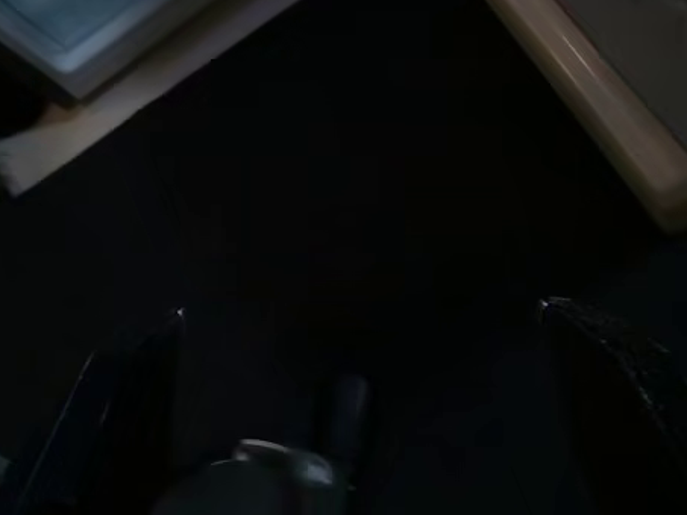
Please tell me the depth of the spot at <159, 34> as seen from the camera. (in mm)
696mm
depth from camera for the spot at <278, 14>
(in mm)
714mm
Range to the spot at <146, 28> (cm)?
67.5cm
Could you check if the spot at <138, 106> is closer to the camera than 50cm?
no
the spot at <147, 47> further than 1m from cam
no
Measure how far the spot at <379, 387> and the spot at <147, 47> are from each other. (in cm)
47.2cm
